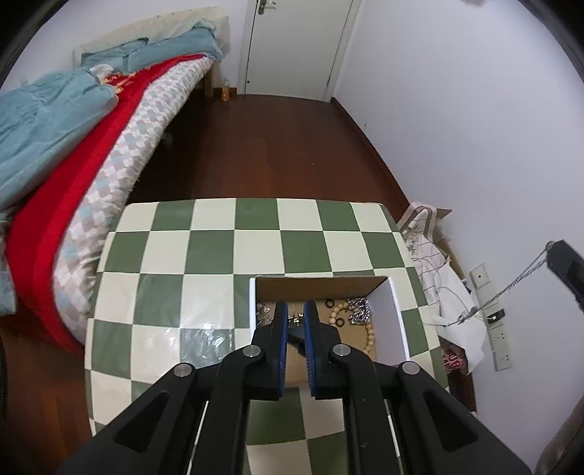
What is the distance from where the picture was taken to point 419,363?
28.7cm

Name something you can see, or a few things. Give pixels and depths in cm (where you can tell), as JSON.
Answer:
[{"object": "silver chain", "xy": [504, 292]}, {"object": "box", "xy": [398, 322], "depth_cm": 24.9}]

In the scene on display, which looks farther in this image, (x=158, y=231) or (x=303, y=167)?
(x=303, y=167)

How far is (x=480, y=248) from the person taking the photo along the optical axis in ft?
2.19

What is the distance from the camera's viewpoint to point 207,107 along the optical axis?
4.957 feet

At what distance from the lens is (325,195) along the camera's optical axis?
1125 millimetres

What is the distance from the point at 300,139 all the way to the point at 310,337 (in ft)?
4.98

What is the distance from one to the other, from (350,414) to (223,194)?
3.459ft

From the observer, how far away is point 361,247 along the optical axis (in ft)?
1.28

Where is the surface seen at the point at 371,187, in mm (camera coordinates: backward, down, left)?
(-1257, -364, -467)

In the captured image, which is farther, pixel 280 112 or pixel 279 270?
pixel 280 112

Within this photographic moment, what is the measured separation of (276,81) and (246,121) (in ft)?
2.40

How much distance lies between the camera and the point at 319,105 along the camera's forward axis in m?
1.89

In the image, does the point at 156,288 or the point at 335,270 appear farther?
the point at 335,270

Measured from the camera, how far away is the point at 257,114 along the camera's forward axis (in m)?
1.53

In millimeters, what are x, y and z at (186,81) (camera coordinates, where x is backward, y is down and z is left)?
(-792, -828, 533)

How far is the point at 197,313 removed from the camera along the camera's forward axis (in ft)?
0.91

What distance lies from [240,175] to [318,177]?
426mm
